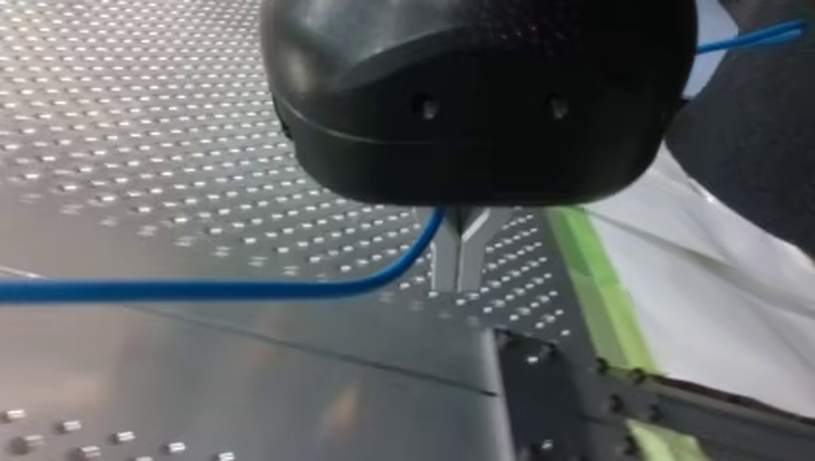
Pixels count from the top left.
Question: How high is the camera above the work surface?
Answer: 0.226 m

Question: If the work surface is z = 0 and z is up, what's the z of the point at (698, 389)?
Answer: 0.000 m

